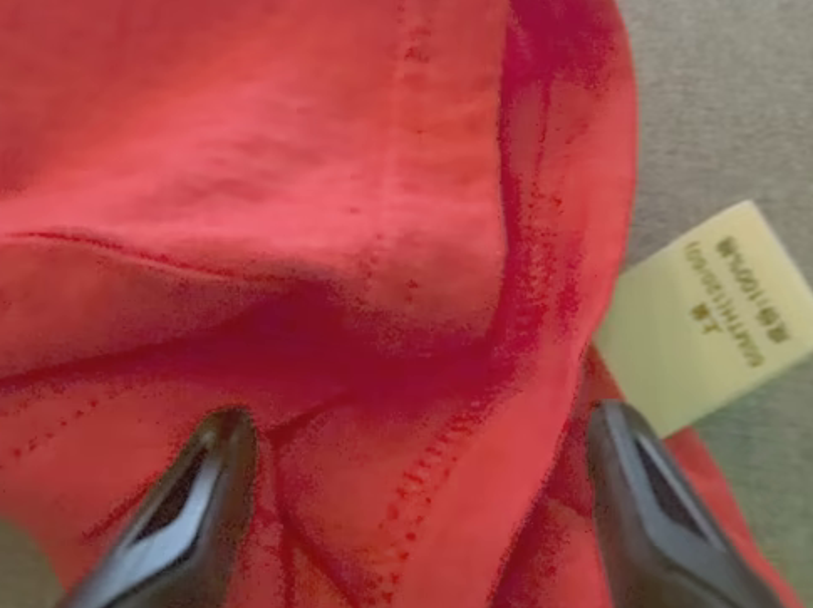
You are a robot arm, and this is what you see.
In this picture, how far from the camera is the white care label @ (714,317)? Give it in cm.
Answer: Approximately 12.3 cm
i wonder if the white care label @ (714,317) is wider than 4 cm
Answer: Nope
